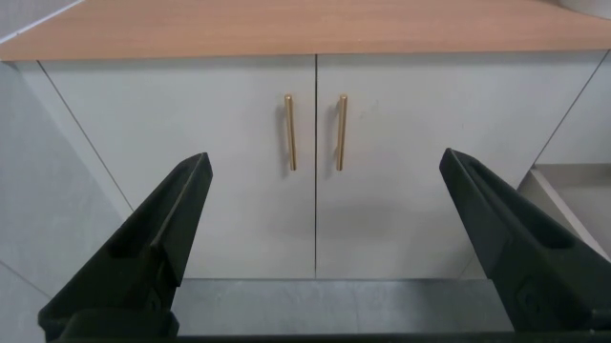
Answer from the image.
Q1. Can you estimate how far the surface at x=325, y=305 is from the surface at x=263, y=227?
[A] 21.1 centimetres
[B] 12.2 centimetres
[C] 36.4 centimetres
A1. C

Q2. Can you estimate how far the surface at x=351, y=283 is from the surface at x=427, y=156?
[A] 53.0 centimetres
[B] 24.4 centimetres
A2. A

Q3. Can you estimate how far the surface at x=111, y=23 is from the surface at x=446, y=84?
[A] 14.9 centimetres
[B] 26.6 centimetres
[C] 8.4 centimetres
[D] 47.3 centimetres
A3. D

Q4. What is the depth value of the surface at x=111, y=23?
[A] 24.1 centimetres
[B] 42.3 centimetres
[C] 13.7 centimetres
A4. B

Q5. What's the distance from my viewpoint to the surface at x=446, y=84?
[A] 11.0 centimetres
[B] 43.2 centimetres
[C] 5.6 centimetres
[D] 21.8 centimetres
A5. B

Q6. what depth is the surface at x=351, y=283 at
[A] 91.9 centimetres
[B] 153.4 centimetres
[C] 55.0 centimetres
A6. A

